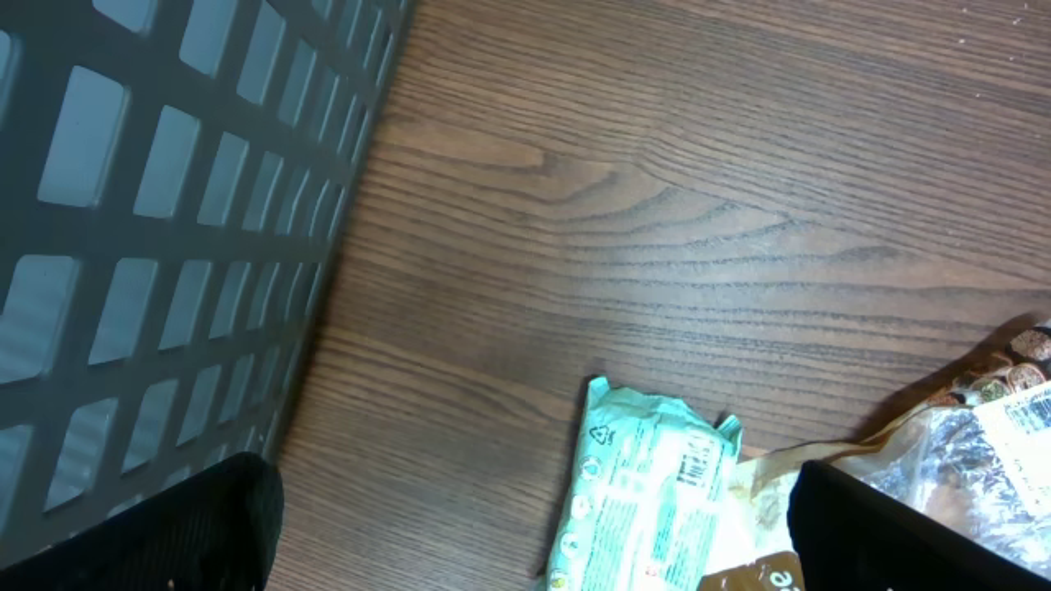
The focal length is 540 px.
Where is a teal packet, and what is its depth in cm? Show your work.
Pixel: (654, 460)
Edge pixels: (572, 483), (717, 521)
Size in the image = sqrt((717 - 572)^2 + (521 - 483)^2) = 150 px
Actual size: about 7.2 cm
Distance from the camera = focal length * actual size / size in the image = 540 * 7.2 / 150 = 25.9 cm
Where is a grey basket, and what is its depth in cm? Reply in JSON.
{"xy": [191, 107], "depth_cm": 13.0}
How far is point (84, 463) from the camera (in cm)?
13.1
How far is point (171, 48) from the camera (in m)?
0.12
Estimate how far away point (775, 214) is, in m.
0.27
